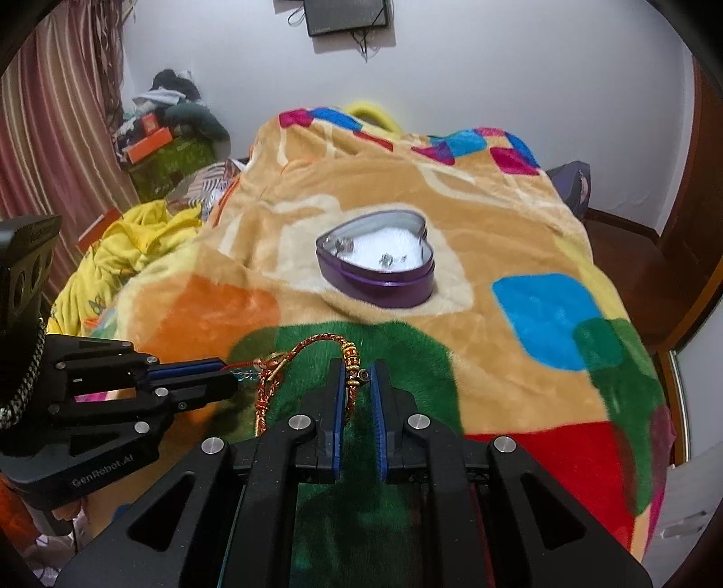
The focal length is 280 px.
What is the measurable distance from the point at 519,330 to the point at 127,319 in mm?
308

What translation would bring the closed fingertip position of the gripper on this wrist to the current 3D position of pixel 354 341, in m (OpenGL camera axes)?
(0.000, 0.008, -0.057)

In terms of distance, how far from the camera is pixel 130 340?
0.552 feet

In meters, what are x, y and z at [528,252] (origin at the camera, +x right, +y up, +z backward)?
(0.167, 0.045, -0.226)

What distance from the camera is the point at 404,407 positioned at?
0.09 metres

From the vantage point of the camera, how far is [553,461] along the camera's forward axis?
100 millimetres

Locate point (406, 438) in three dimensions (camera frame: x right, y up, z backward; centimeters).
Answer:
(1.6, -4.1, -7.5)

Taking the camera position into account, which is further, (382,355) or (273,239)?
(273,239)

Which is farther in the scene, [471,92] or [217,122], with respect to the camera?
[217,122]

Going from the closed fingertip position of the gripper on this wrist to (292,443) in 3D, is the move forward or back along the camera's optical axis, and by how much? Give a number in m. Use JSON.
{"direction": "back", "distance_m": 0.059}

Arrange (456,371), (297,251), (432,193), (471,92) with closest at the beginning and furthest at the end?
(456,371), (297,251), (432,193), (471,92)

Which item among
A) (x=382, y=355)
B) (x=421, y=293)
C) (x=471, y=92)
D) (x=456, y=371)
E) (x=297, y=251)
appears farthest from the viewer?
(x=471, y=92)

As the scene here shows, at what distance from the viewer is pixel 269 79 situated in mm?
1144

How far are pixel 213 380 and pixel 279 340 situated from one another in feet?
0.22

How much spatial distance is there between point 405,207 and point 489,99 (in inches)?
49.95

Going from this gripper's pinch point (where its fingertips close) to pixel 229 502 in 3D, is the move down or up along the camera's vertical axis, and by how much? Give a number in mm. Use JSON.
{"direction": "down", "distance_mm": 19}

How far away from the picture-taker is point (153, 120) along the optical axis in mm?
1002

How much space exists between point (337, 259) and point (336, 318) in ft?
0.15

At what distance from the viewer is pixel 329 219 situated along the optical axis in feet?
1.02

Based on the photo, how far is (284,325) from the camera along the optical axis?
0.21 meters

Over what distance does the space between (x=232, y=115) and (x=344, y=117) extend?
1192mm

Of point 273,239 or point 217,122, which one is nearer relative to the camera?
point 273,239

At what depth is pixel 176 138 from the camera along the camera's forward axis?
1.19 m

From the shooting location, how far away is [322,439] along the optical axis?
0.245 feet

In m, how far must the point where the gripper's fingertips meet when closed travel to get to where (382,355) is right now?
0.05

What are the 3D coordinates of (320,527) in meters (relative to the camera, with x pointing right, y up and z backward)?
(-0.016, -0.111, -0.102)

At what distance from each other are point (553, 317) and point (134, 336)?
32.4 cm
